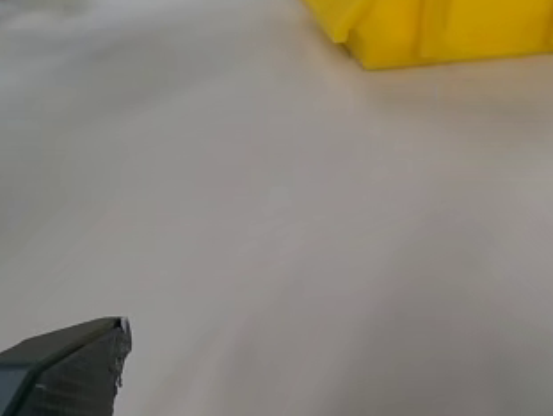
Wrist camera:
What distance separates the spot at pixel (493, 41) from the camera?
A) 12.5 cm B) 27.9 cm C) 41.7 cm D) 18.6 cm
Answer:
C
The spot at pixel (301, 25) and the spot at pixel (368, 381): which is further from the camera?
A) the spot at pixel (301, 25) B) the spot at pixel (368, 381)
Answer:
A
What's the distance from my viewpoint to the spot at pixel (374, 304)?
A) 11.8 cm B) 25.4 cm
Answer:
B
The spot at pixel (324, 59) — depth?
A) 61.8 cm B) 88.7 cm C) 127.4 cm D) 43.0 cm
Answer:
D
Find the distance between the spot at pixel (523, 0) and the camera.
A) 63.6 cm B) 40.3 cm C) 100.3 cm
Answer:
B
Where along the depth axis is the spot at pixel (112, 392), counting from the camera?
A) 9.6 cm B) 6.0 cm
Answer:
A
